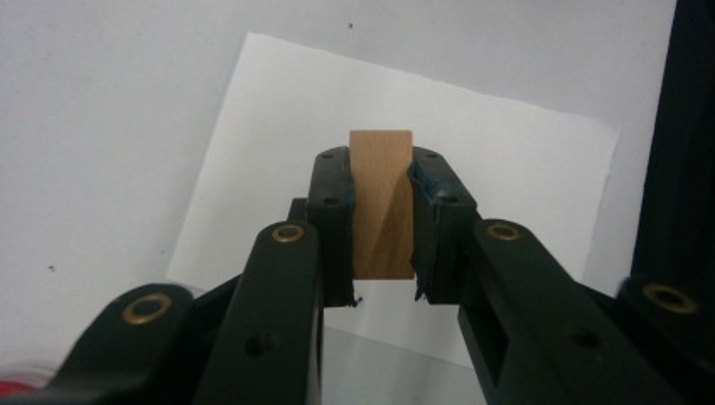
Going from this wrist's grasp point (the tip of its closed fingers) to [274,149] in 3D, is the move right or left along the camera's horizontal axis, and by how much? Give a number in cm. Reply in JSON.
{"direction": "left", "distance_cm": 3.8}

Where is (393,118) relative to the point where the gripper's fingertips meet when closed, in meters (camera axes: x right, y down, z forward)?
(0.010, -0.029, 0.039)

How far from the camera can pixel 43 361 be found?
0.447ft

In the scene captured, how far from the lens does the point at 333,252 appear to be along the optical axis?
82 mm

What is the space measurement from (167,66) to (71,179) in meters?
0.06

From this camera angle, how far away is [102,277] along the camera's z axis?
0.14m

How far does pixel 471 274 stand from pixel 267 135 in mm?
100

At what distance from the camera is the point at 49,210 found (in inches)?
5.72

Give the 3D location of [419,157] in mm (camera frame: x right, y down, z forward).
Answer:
(17, -12, 101)

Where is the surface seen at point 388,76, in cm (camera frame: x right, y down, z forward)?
(1.3, -5.2, 14.9)

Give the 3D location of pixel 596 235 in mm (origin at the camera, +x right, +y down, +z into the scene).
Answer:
(90, 12, 137)

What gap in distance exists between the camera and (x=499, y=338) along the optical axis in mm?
72

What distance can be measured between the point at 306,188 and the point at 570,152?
105 mm

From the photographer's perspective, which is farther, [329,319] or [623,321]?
[329,319]

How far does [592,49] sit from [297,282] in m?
0.16

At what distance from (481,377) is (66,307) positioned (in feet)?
0.50

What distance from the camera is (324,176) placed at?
0.301ft

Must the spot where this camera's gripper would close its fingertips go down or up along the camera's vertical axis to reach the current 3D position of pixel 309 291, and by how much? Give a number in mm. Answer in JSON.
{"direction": "down", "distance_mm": 19}

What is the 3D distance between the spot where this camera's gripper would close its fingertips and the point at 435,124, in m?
0.05

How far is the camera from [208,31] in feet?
0.51

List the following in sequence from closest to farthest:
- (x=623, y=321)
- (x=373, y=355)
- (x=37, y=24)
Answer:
(x=623, y=321)
(x=373, y=355)
(x=37, y=24)

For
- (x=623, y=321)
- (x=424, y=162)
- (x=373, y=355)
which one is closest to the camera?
(x=623, y=321)

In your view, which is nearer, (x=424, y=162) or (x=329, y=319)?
(x=424, y=162)

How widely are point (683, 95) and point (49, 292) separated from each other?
0.851 feet

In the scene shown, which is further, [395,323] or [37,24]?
[37,24]

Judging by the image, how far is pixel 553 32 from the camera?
0.15 metres

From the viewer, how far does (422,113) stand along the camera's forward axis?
147mm
